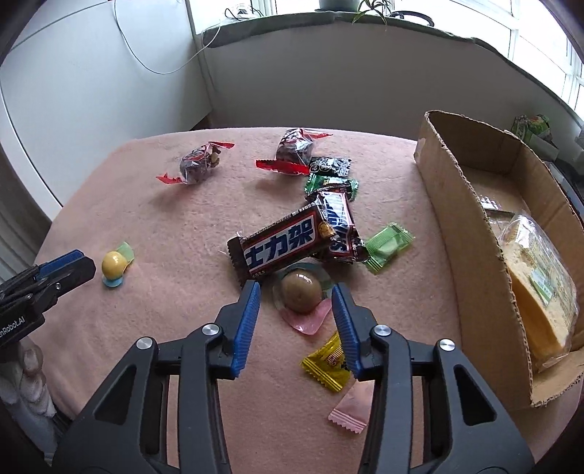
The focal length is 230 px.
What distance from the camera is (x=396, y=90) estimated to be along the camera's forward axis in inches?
20.74

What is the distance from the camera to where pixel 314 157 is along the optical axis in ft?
0.748

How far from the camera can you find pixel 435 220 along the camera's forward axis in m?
0.171

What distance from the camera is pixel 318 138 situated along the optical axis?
0.855 feet

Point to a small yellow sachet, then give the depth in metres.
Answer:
(326, 363), 0.108 metres

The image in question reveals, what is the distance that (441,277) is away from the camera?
0.455 feet

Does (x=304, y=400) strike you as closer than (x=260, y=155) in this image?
Yes

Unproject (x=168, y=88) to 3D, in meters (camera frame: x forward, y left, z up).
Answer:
(0.489, 0.366, 0.420)

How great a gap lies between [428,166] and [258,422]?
24.1cm

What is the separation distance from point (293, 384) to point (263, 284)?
0.070 m

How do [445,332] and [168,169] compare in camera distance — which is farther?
[168,169]

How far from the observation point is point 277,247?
14.0 centimetres

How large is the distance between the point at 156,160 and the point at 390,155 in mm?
321

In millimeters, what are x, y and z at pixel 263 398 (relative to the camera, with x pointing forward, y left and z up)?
(103, 17, -97)

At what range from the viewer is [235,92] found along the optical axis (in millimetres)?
648

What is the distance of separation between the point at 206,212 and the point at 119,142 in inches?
16.99

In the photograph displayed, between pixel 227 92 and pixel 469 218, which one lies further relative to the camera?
pixel 227 92

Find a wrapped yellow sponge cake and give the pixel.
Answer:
[540, 291]

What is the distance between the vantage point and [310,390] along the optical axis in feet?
0.343

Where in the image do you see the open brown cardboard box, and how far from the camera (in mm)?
[452,204], 132 mm

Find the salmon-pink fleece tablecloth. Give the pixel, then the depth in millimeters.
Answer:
(146, 226), 198 millimeters

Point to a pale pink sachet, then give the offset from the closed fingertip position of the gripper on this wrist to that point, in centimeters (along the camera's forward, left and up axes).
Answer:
(352, 408), offset (-3.6, -3.2, -6.3)
